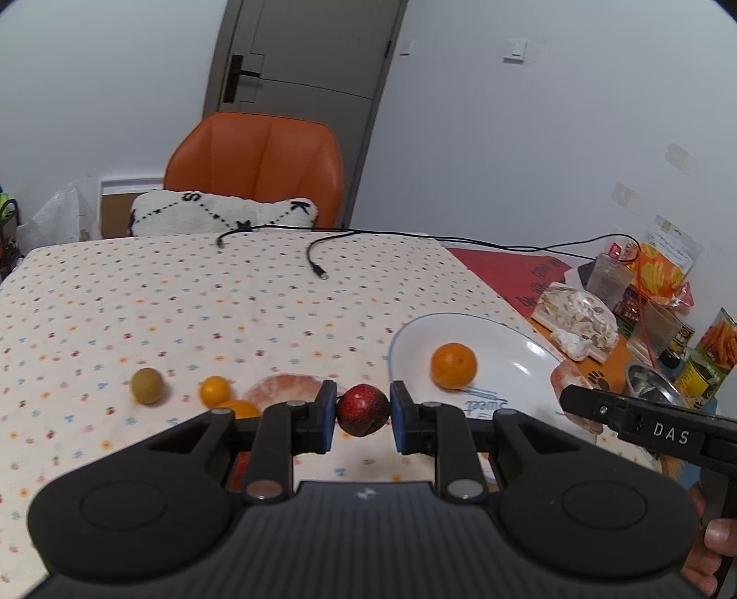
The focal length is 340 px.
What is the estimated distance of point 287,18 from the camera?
3.709 ft

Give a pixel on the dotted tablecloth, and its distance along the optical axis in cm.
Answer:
(138,295), 30.9 cm

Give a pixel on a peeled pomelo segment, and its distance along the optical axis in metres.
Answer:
[286,390], 0.242 metres

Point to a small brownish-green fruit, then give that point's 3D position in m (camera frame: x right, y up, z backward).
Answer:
[146,385], at (-0.158, -0.055, -0.206)

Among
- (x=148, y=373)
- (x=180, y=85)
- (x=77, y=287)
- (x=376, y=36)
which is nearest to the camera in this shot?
(x=148, y=373)

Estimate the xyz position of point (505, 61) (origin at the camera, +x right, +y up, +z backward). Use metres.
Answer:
(0.493, 0.875, -0.906)

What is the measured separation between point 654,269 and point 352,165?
1556 mm

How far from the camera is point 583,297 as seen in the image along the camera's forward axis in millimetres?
435

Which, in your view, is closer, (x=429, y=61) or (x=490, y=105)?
(x=490, y=105)

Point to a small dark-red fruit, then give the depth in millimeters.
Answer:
(363, 409), 134 millimeters

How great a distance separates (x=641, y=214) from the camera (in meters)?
0.64

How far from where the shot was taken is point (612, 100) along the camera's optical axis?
62.9cm

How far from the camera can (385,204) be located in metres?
1.63

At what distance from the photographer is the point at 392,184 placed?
1.57 m

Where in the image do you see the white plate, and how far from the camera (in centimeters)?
(516, 364), 33.9 centimeters

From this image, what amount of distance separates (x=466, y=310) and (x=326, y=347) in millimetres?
218

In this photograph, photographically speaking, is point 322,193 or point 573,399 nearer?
point 573,399

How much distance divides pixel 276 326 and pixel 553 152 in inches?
37.84

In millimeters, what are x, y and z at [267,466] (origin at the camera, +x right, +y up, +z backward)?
(-22, -35, -69)

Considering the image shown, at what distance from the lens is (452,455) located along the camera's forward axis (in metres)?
0.07

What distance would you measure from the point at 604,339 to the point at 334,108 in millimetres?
1615

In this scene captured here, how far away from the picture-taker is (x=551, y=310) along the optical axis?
46.0 cm
